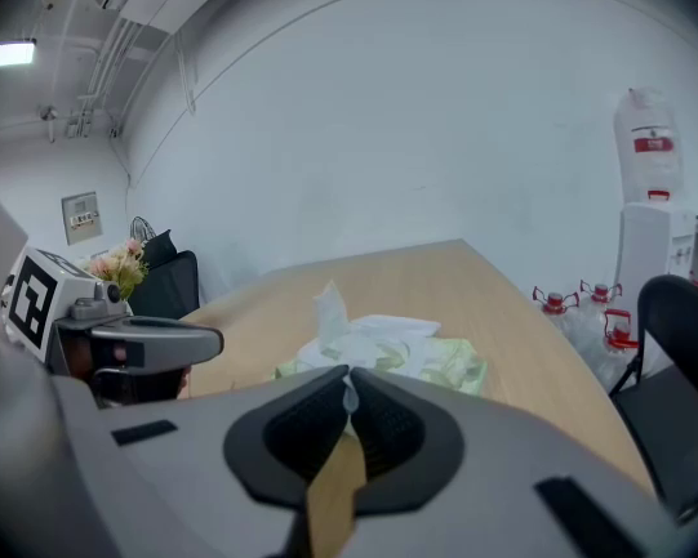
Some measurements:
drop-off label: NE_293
Estimate the distance between the camera and point (342, 215). A rough figure will do.
Answer:
About 853mm
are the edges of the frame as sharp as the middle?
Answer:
no, edges are blurrier
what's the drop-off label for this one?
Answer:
NE_293
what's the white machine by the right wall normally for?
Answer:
dispensing drinking water
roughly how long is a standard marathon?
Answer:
about 42.2 km
Which is closer: the spot at pixel (436, 362), point (236, 249)?
Answer:
The spot at pixel (436, 362)
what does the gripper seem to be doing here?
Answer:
pulling a tissue from a pack
Point (222, 112) — depth? A rough figure will do.
Answer:
About 856mm
